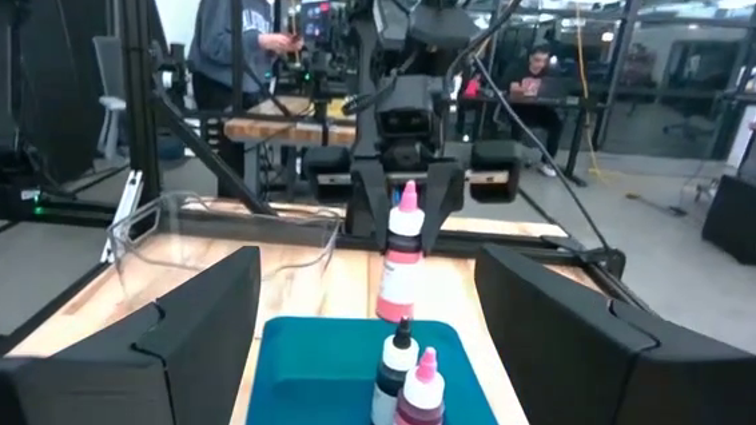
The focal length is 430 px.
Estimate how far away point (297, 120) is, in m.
1.810
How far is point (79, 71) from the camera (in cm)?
333.4
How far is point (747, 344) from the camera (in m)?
1.979
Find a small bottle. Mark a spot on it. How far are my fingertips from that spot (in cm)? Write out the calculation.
Where the fingertips would meet: pixel (379, 268), depth ≈ 10.9 cm
Small bottle: pixel (402, 259), depth ≈ 33.9 cm
Forward = object depth − fingertip depth = 33.9 − 10.9 = 23.0 cm
Right of the fingertips ≈ 4.1 cm
Down from the fingertips ≈ 3.3 cm
Distance = √(forward² + right² + down²) = √(23.0² + 4.1² + 3.3²) = 23.6 cm
